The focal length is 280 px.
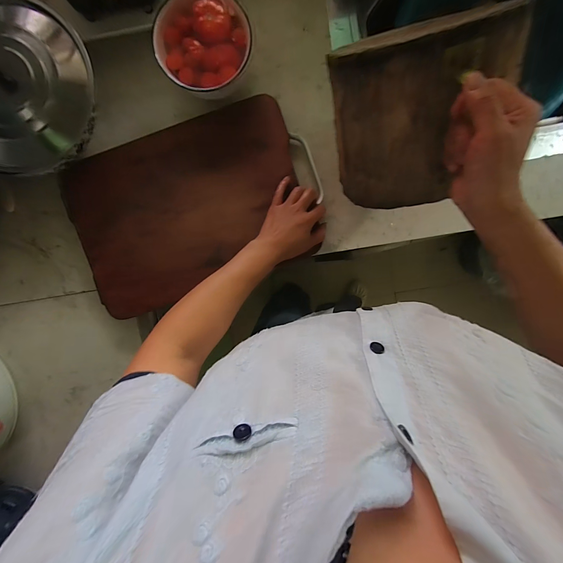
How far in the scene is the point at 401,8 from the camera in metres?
0.484

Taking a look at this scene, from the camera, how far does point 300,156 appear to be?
1.625 feet

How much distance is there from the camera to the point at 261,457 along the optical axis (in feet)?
0.508

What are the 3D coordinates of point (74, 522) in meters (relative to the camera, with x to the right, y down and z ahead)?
(-0.097, 0.113, 0.132)

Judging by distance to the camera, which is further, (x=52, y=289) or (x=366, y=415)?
(x=52, y=289)

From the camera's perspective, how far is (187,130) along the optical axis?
0.470 metres

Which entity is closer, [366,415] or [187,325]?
[366,415]

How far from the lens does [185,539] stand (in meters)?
0.131

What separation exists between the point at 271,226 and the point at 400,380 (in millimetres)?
300

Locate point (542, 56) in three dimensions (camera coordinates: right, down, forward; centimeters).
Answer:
(46.3, -40.0, 50.2)

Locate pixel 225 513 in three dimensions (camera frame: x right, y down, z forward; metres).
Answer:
(-0.028, 0.113, 0.138)

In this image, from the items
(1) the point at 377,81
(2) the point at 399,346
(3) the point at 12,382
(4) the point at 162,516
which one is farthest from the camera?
(3) the point at 12,382

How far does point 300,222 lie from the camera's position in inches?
17.07

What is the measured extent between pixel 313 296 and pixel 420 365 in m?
1.094

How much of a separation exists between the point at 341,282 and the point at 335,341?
108.5 centimetres

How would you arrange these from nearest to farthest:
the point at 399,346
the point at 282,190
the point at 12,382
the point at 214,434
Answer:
the point at 214,434 → the point at 399,346 → the point at 282,190 → the point at 12,382

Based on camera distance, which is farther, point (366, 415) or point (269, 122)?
point (269, 122)

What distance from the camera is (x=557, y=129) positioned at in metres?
0.488

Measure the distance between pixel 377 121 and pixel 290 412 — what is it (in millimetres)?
291

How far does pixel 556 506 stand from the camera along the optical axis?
129mm

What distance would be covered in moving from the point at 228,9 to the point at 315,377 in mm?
532

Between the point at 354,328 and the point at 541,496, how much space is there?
146 mm

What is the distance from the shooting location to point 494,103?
228 mm
